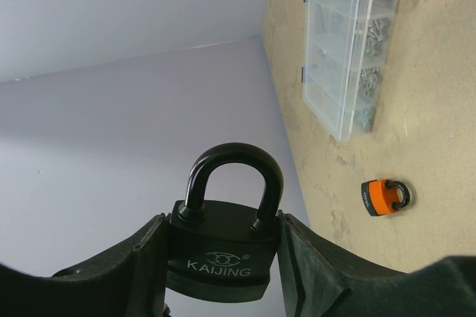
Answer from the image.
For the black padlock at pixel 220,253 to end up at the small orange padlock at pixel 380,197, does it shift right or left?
right
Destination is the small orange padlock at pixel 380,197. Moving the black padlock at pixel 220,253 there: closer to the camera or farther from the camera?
farther
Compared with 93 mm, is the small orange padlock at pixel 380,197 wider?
Nope
